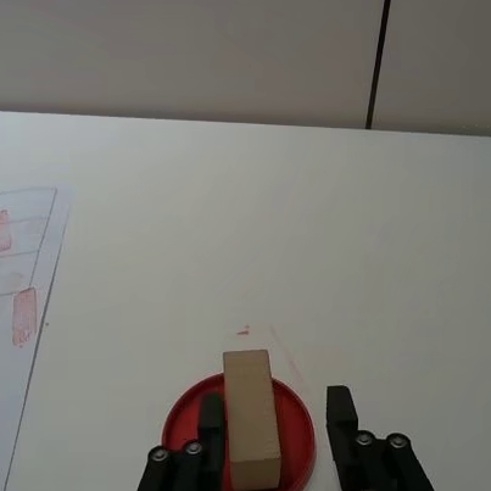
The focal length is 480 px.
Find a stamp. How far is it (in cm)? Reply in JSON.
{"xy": [251, 418], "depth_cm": 18.1}
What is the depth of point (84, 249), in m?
0.293
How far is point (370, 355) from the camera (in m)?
0.245
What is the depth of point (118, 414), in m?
0.226
